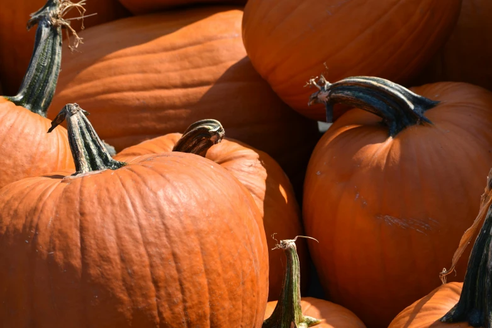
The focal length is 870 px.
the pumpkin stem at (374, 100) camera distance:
93 cm
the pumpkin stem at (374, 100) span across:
4 cm
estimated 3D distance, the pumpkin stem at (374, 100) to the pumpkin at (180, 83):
29 cm
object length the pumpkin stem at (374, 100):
14 cm
